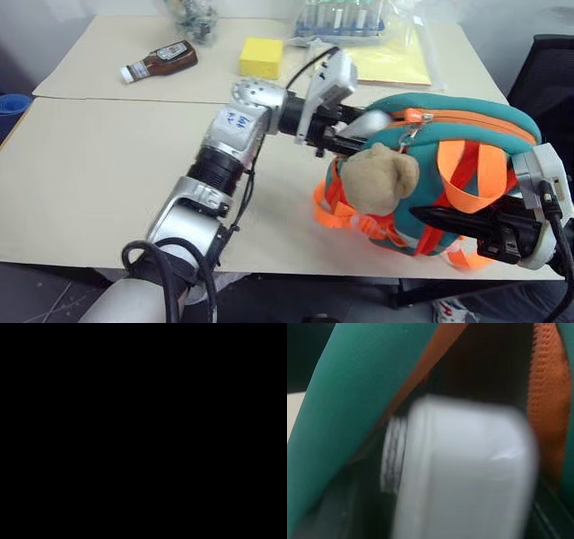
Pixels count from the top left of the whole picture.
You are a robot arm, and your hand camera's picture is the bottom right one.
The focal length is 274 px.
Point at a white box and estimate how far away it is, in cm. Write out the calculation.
Location: (456, 517)
Edges: (397, 503), (525, 522)
Apparent size = sqrt((525 - 397)^2 + (522 - 503)^2) = 129 px
Actual size: about 2.9 cm
Distance from the camera = focal length * actual size / apparent size = 274 * 2.9 / 129 = 6.2 cm
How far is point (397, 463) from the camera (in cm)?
6.4
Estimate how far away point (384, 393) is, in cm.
6.5
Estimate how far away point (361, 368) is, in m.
0.065
